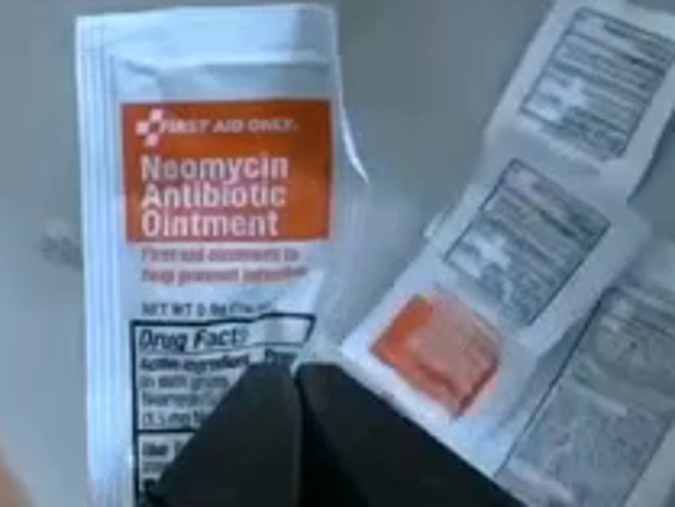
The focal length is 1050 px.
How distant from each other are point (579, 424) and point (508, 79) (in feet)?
0.231

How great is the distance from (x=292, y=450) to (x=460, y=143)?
14.0 cm

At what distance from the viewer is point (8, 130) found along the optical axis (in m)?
0.195

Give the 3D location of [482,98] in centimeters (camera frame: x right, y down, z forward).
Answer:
(2.9, -3.2, 21.8)

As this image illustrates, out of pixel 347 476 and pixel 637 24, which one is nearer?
pixel 347 476

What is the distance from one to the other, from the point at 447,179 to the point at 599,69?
0.116ft

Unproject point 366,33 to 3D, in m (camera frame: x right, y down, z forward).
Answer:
(0.006, -0.048, 0.232)

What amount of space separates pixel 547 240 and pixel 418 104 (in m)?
0.043

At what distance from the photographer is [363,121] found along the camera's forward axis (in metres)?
0.224

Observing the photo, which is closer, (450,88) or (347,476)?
(347,476)

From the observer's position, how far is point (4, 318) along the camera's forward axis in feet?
0.676

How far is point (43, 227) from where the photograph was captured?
0.221m

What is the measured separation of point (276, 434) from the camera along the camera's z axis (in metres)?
0.087

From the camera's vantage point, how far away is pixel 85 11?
0.185 metres

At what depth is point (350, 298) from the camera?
21.4 cm

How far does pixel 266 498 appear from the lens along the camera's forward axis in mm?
75
